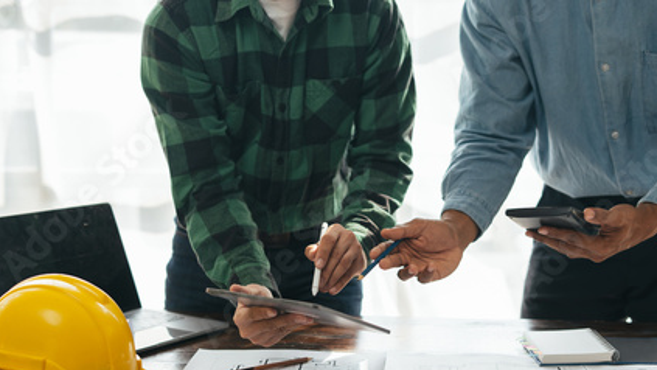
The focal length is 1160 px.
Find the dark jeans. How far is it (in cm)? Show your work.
Location: (281, 271)
Edges: (166, 277), (359, 282)
Apparent span = √((359 - 166)² + (282 - 277)²) = 193 px
True span ≈ 36.6 cm
Depth = focal length × true span / apparent span = 1160 × 36.6 / 193 = 220.0 cm
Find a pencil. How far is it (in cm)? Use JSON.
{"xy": [263, 367], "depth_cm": 176.9}
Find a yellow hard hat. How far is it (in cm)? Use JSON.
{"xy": [64, 342], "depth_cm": 166.1}
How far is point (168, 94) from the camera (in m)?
2.082
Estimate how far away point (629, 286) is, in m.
2.087
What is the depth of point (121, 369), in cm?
168.7
